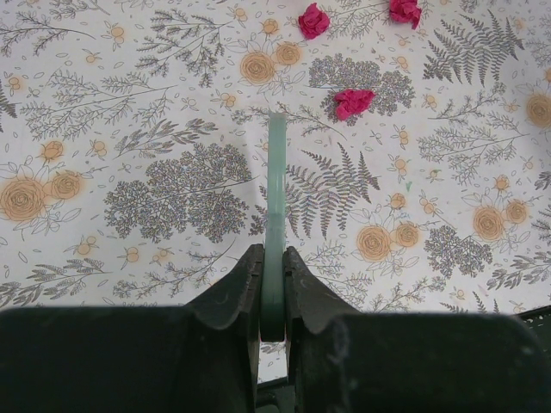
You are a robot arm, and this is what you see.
Width of the scrap greater than 20 mm? Write 1 for yes and 0 for no.
Answer:
1
Could you tell me how far apart the brush at (276, 181) and the scrap at (354, 101) really are? Reply in plain English.
Answer:
The straight-line distance between the brush and the scrap is 245 mm.
distance camera the brush
Reply in plain English.
Answer:
From the lens, the brush is about 171 mm away.
